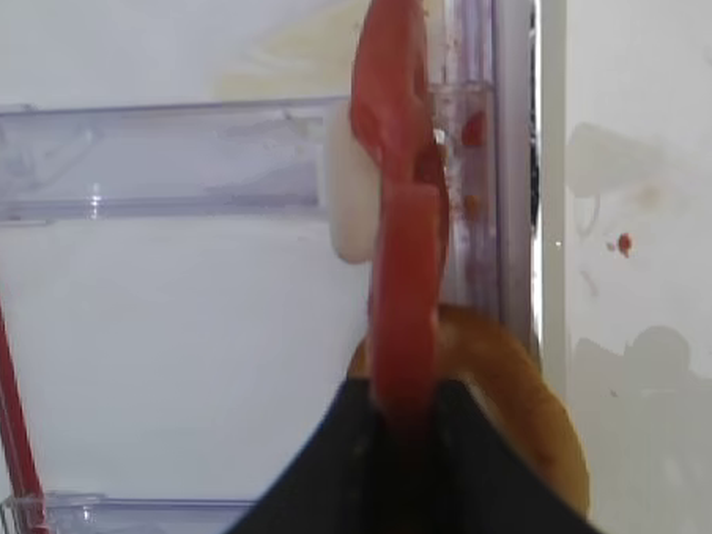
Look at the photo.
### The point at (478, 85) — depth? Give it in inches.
8.6 inches

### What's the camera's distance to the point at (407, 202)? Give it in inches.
4.4 inches

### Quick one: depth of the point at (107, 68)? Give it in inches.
9.4 inches

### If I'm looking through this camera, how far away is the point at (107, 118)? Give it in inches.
9.6 inches

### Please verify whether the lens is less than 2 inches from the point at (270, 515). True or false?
false

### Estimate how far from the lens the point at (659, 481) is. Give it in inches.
9.6 inches

